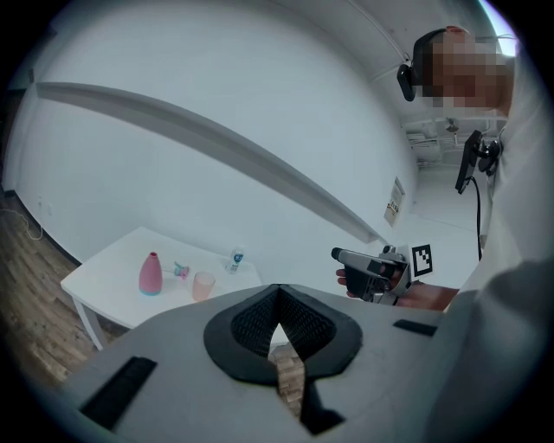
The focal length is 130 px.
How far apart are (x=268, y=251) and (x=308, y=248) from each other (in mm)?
379

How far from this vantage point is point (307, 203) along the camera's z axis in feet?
3.467

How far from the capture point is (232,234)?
2.916 feet

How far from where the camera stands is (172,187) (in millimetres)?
683

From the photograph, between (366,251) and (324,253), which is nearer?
(324,253)

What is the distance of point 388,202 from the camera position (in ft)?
4.252

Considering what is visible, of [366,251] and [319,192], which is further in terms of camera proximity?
[366,251]

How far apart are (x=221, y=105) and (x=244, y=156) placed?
345mm

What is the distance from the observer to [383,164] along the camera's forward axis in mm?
1136

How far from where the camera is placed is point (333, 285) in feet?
4.735

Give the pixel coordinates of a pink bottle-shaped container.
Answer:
(151, 274)

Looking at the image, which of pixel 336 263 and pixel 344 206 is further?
pixel 336 263

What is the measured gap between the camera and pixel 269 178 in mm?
901

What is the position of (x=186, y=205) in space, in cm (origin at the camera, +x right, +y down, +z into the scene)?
(-58.3, -10.3, 73.9)

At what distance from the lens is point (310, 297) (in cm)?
8.3

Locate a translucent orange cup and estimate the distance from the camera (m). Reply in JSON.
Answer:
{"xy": [203, 285], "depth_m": 0.395}

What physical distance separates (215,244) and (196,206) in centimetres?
28.7

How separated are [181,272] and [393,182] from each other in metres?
2.144

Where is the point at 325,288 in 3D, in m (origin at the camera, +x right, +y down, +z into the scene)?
(0.559, 0.791, 1.389)

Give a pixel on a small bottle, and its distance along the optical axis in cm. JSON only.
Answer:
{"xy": [236, 259], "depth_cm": 69.4}
